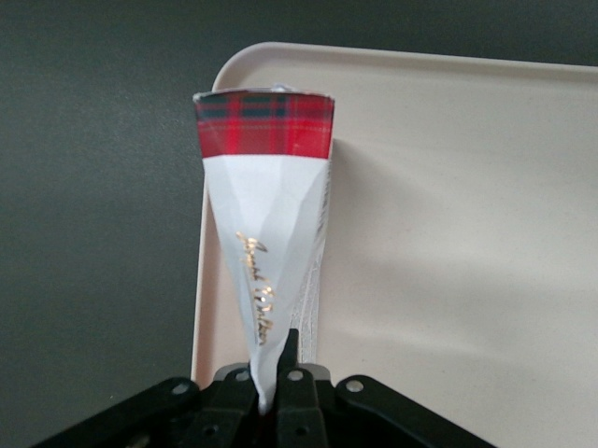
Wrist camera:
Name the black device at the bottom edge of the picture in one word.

Gripper

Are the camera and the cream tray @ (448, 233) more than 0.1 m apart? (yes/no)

yes

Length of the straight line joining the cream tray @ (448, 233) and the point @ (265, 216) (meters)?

Roughly 0.143 m in a straight line.

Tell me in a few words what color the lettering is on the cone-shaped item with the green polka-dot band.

Gold, but the band is red plaid

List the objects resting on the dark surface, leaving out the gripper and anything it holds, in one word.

Tray

